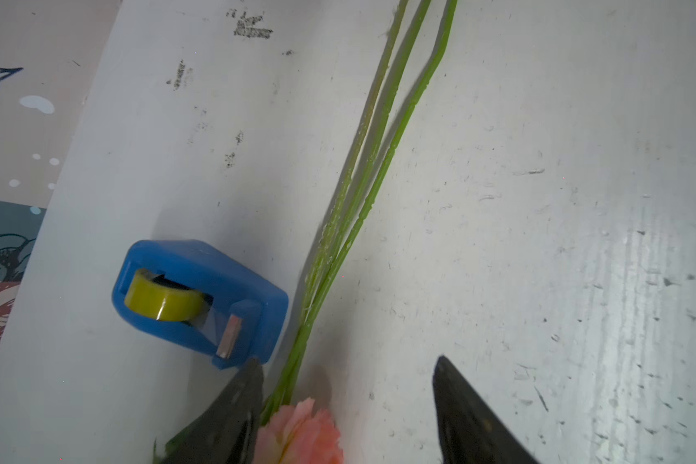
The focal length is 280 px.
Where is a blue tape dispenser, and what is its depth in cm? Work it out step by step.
Location: (188, 296)
Edges: (123, 263), (278, 337)
Size in pixels = sqrt((278 - 123)**2 + (337 - 263)**2) = 172 px
Actual size ~ 12.2 cm
Depth = focal length * actual size / size in pixels = 280 * 12.2 / 172 = 19.9 cm
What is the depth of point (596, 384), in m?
0.146
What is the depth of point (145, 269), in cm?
19.1
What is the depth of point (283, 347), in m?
0.204
